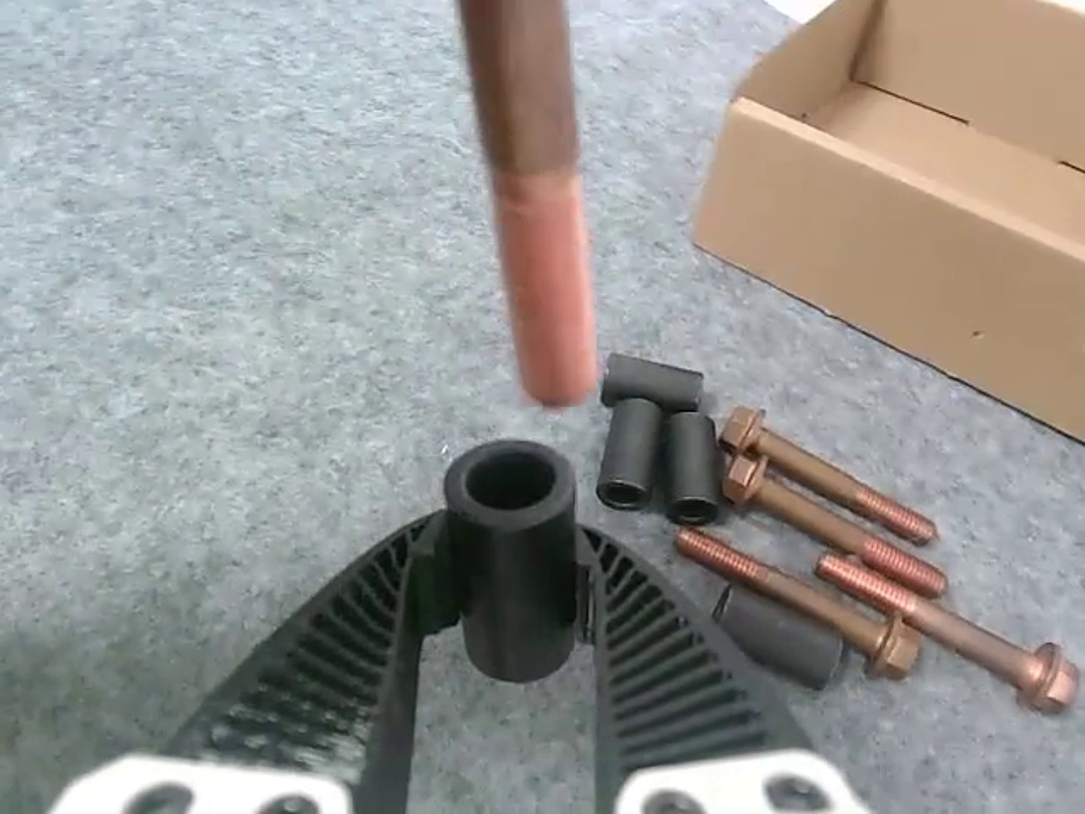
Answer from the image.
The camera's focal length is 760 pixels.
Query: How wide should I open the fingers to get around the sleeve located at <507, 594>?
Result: 1.8cm
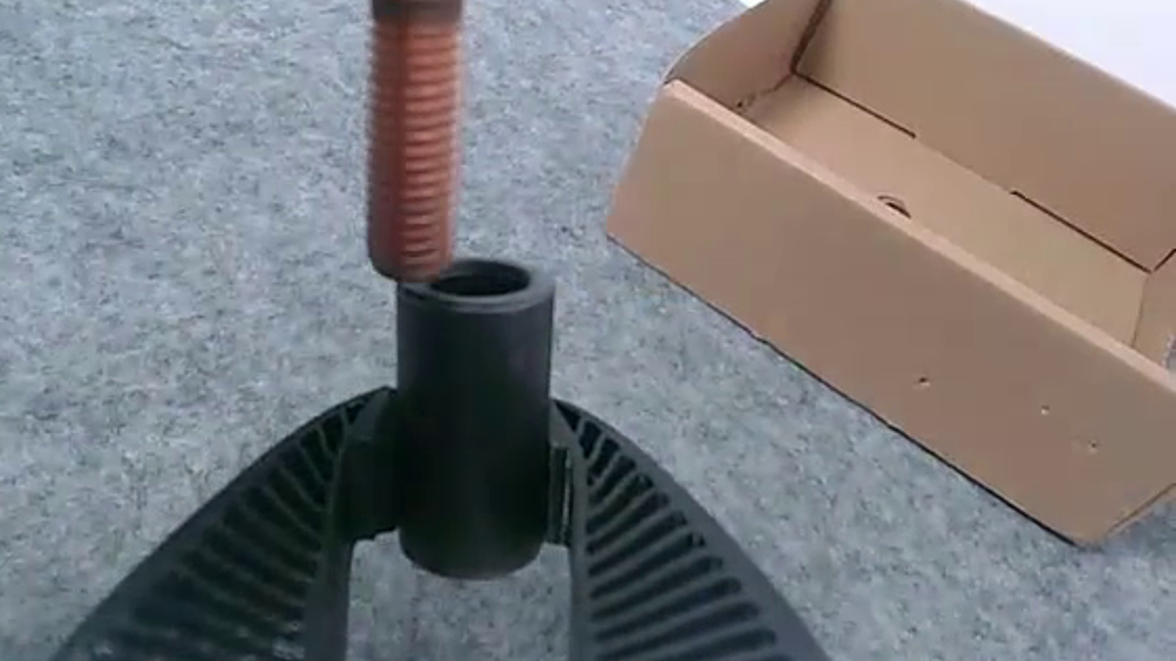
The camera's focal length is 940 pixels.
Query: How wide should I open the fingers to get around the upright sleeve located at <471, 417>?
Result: 2.0cm
